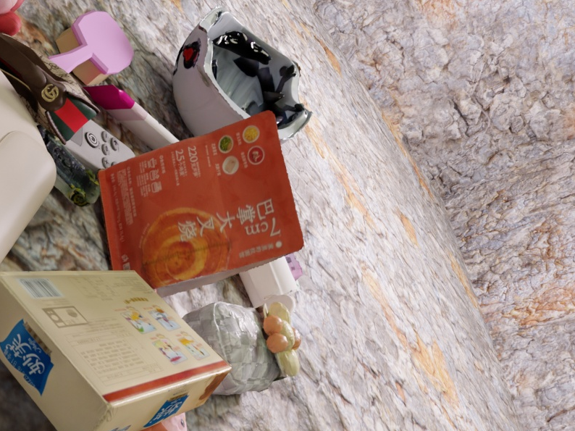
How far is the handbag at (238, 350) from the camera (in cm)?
81.1
